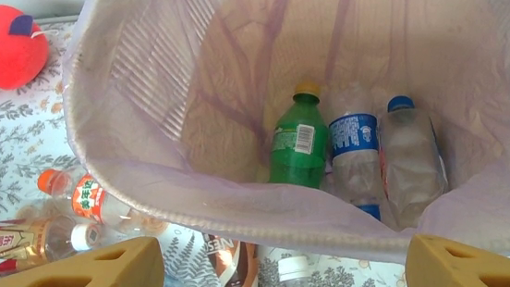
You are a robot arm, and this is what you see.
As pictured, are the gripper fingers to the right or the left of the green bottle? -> left
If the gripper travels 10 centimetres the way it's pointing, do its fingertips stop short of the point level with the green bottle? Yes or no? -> yes
